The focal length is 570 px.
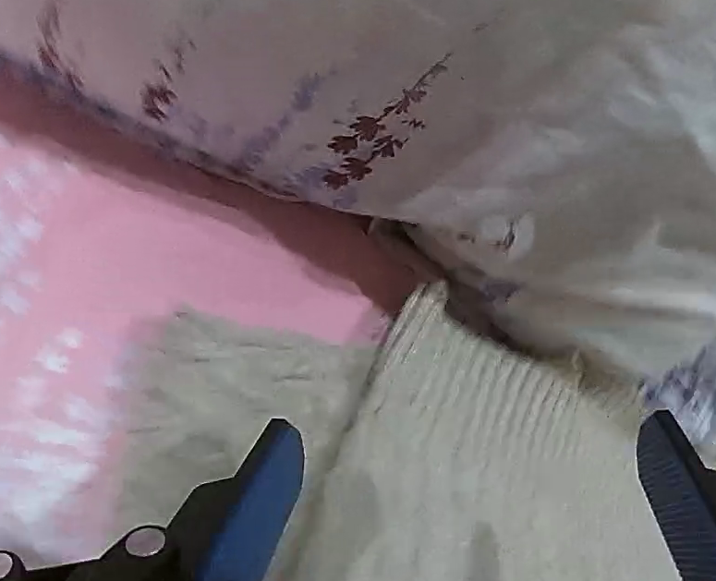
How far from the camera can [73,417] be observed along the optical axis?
139 millimetres

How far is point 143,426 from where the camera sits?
148 mm

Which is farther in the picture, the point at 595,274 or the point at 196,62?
the point at 595,274

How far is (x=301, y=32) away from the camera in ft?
0.437

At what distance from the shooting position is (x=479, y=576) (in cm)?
17.2

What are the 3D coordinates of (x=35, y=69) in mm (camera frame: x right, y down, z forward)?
(-107, -67, 152)

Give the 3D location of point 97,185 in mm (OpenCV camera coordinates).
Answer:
(-88, -33, 174)

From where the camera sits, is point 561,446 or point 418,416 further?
point 561,446

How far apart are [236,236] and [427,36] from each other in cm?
9.7

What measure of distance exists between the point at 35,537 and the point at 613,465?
239 millimetres

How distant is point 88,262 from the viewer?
161mm

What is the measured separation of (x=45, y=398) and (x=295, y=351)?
0.262 ft

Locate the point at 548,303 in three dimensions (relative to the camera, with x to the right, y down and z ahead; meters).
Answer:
(0.073, 0.005, 0.212)

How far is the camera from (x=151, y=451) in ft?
0.469

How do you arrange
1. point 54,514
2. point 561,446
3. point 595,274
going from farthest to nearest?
point 561,446, point 595,274, point 54,514

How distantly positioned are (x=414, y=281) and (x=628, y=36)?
131mm

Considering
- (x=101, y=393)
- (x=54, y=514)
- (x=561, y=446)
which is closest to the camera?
(x=54, y=514)

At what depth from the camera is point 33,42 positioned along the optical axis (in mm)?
139

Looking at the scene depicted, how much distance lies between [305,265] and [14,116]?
120 millimetres

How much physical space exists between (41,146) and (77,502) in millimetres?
112

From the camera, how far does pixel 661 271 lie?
19.4cm

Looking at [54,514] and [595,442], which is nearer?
[54,514]

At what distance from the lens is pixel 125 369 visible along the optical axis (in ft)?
0.506
